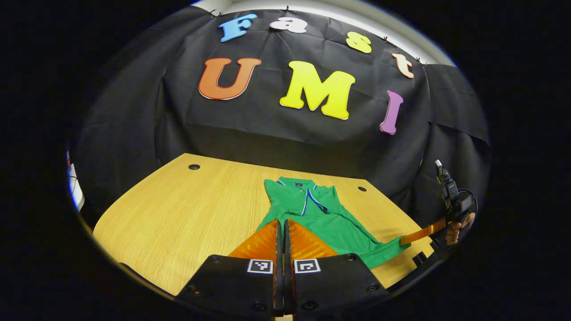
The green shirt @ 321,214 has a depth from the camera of 38.6 cm.
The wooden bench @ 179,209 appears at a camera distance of 27.4 cm.
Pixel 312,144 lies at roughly 66.4 cm from the camera.
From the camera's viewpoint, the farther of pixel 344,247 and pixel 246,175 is pixel 246,175.
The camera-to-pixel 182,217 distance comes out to 25.3 cm.
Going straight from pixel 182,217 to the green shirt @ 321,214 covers 37.6 cm.
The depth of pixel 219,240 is 23.3 cm.
